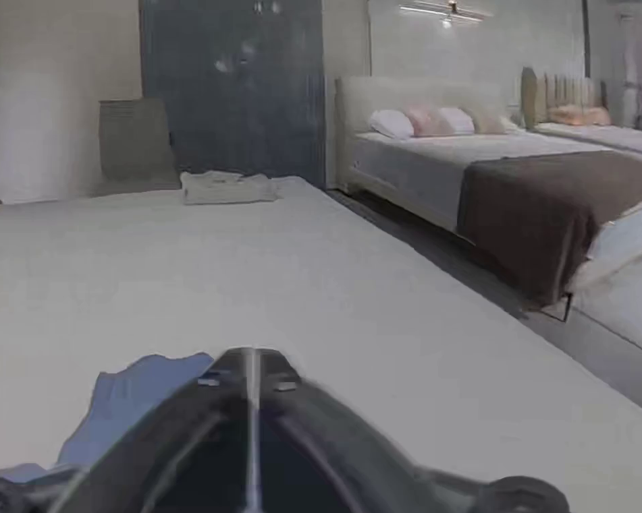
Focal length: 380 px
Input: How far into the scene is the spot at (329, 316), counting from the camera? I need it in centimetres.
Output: About 60.1 cm from the camera.
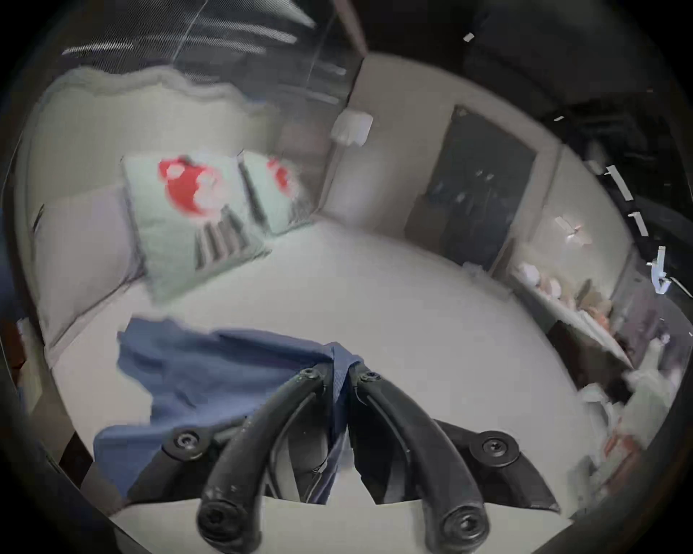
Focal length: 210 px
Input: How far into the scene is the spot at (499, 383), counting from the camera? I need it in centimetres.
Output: About 41.6 cm from the camera.
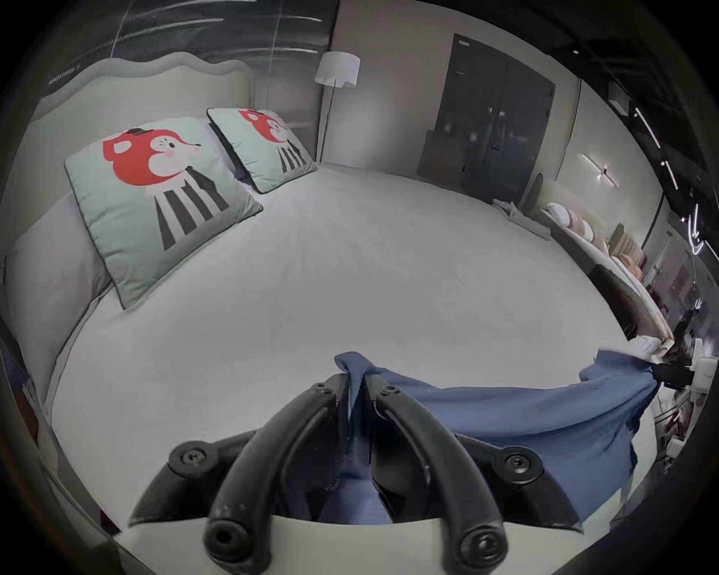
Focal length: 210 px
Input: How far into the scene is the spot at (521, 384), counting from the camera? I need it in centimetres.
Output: About 24.4 cm from the camera.
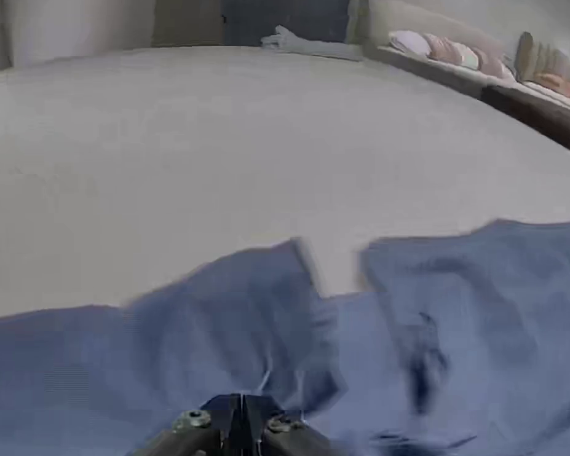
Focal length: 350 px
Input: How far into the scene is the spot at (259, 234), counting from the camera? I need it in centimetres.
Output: About 21.6 cm from the camera.
